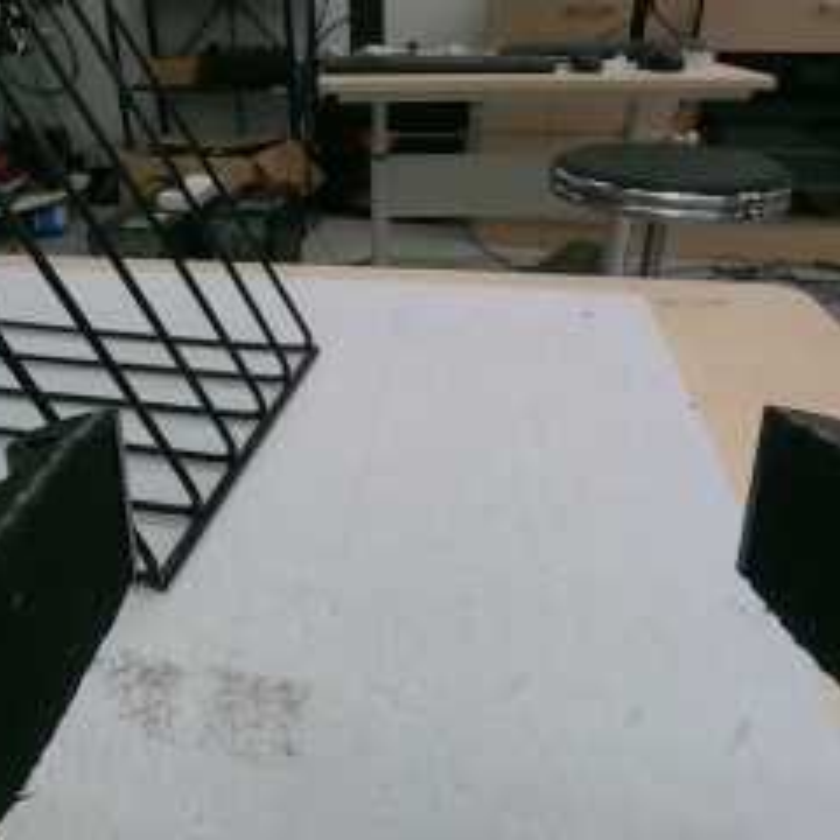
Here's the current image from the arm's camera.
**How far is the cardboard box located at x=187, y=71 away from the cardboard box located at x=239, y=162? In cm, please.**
68.2 centimetres

